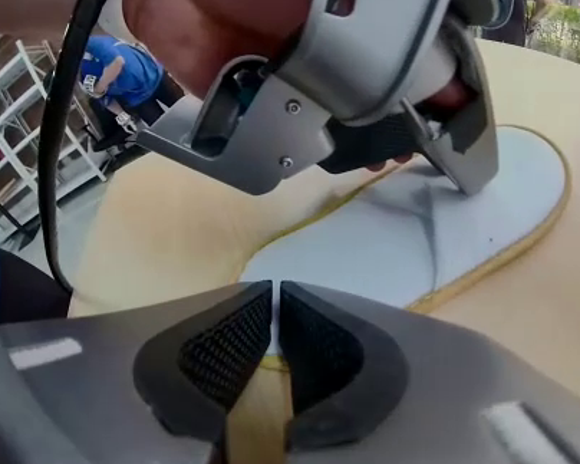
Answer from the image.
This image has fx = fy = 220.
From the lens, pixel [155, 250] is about 0.184 m away.
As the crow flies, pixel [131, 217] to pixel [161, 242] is 0.073 m.
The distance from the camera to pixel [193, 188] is 0.211 m.
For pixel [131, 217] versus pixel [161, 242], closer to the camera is pixel [161, 242].
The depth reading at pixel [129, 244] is 0.196 m.
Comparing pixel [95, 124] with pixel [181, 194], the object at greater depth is pixel [95, 124].
